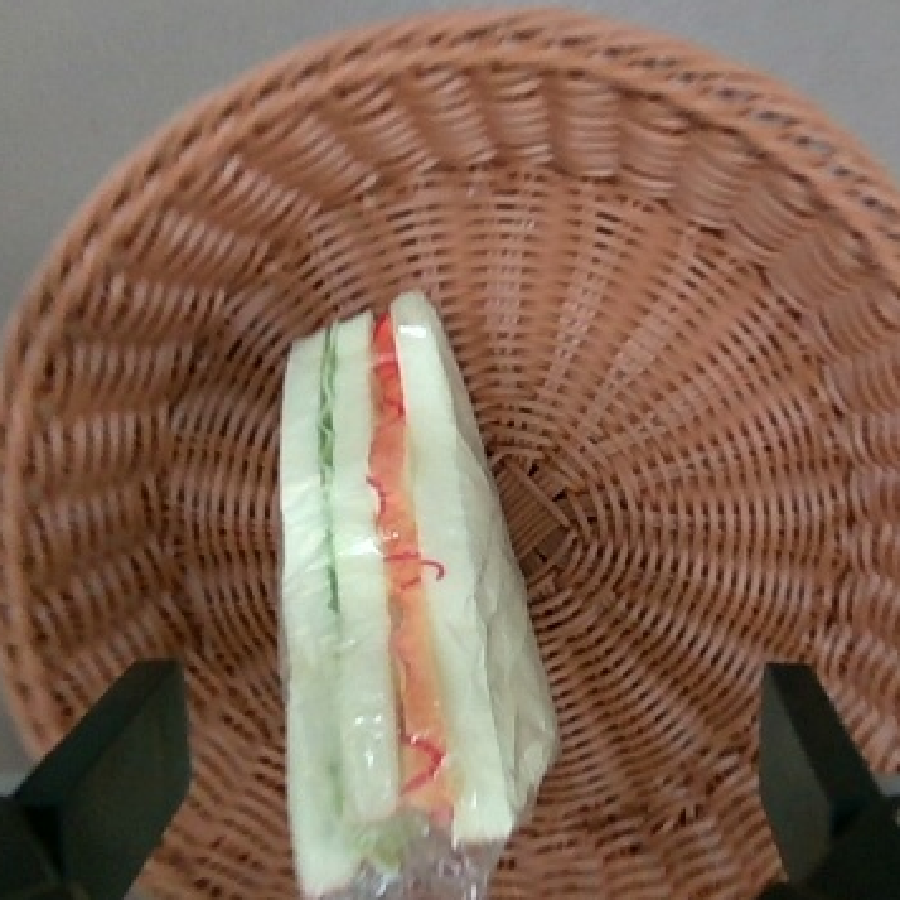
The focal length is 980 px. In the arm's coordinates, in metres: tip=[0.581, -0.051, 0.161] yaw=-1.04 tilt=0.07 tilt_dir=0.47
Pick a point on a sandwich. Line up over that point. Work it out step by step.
Sandwich: pixel (404, 616)
Going straight down, the gripper lands at: (505, 523)
Error right in the picture ≈ -0.023 m
Error up in the picture ≈ -0.014 m
Picture right, in the arm's axes = (cos(yaw), sin(yaw)) = (cos(-1.04), sin(-1.04)) = (0.506, -0.862)
Picture up, in the arm's axes = (-sin(yaw), cos(yaw)) = (0.862, 0.506)
Move = error right * picture right + error up * picture up = -0.023 * (0.506, -0.862) + (-0.014) * (0.862, 0.506) = (-0.024, 0.013) m
New position = tip + move = (0.581, -0.051) + (-0.024, 0.013) = (0.557, -0.038) m
Distance to move = sqrt((-0.024)^2 + 0.013^2) = 0.027 m
Lined up before the move (within 0.02 m)? 0.027 >= 0.02, so no
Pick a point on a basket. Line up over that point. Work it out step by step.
Basket: pixel (752, 381)
Going straight down, the gripper lands at: (505, 523)
Error right in the picture ≈ 0.076 m
Error up in the picture ≈ 0.032 m
Picture right, in the arm's axes = (cos(yaw), sin(yaw)) = (cos(-1.04), sin(-1.04)) = (0.506, -0.862)
Picture up, in the arm's axes = (-sin(yaw), cos(yaw)) = (0.862, 0.506)
Move = error right * picture right + error up * picture up = 0.076 * (0.506, -0.862) + 0.032 * (0.862, 0.506) = (0.066, -0.049) m
New position = tip + move = (0.581, -0.051) + (0.066, -0.049) = (0.647, -0.100) m
Distance to move = sqrt(0.066^2 + (-0.049)^2) = 0.082 m
Lined up before the move (within 0.02 m)? 0.082 >= 0.02, so no
